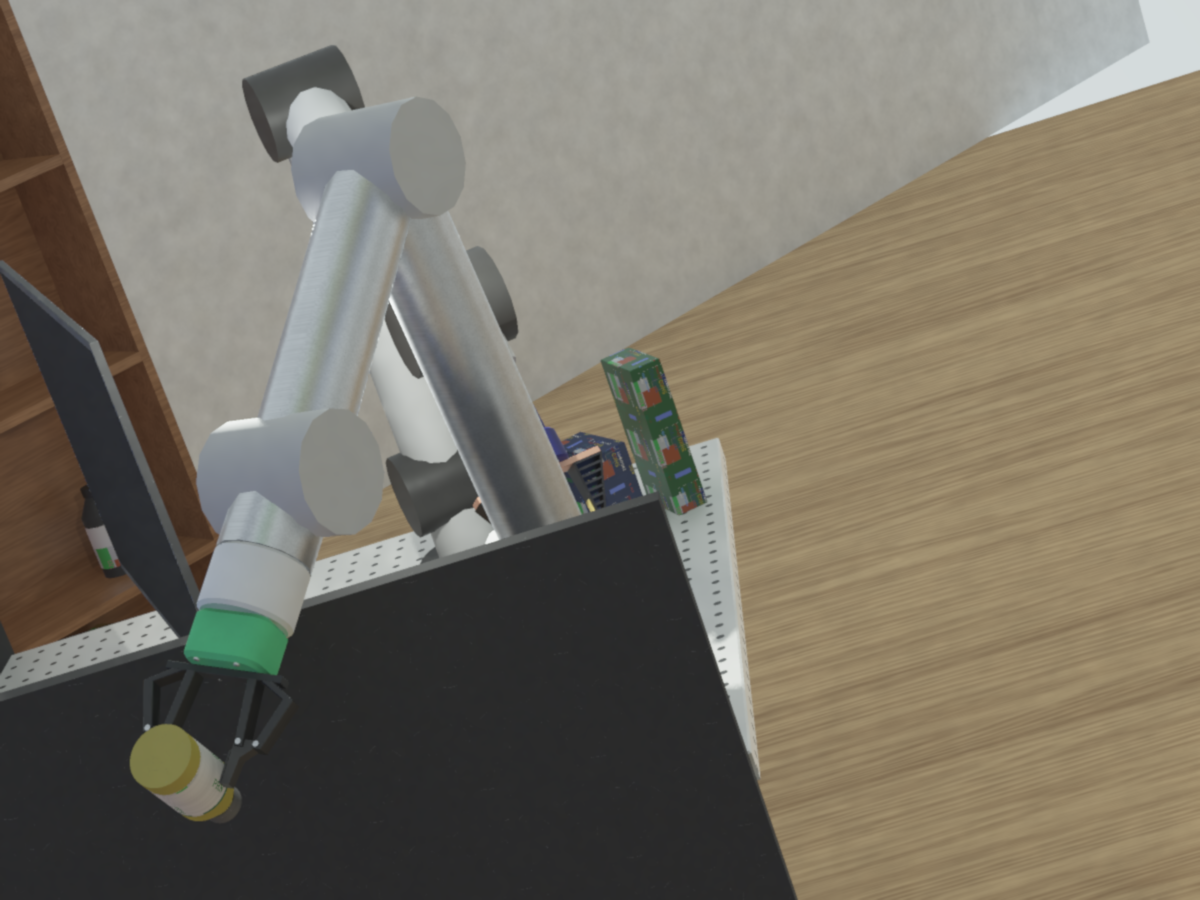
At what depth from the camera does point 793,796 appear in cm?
377.9

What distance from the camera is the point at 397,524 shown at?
5.551 metres

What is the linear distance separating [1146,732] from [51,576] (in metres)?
1.558

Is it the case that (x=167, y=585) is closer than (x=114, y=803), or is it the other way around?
(x=114, y=803)

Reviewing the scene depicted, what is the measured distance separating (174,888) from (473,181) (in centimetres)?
394.1

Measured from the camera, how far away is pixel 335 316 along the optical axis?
6.684 ft

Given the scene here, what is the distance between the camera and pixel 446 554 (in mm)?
2852

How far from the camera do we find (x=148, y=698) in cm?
195.1

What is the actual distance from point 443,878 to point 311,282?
0.491m

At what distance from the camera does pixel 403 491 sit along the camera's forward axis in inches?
111.20

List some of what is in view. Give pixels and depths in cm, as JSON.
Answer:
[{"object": "bottle", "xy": [183, 774], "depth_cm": 186.1}]

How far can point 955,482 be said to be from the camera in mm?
4729

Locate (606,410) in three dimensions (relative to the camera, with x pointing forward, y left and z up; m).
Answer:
(5.827, -0.014, 0.087)

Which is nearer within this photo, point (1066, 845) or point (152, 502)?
point (152, 502)

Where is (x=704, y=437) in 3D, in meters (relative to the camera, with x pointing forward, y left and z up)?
(5.429, -0.216, 0.026)

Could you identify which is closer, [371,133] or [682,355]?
[371,133]

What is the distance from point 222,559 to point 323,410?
134mm

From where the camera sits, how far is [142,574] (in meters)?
2.794
